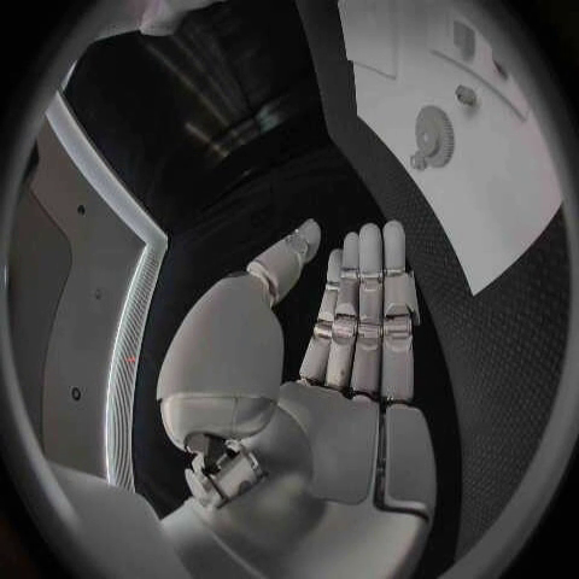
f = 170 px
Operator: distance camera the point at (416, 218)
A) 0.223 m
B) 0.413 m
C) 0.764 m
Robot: A) 0.223 m
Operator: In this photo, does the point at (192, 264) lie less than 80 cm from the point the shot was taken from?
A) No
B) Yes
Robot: A) No
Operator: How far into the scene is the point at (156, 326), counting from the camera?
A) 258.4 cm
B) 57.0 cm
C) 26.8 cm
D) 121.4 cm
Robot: D) 121.4 cm
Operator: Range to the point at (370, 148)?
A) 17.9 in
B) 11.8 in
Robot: B) 11.8 in
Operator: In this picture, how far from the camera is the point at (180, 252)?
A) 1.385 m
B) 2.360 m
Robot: A) 1.385 m
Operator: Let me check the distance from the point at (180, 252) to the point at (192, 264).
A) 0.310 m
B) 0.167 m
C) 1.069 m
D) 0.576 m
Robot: A) 0.310 m
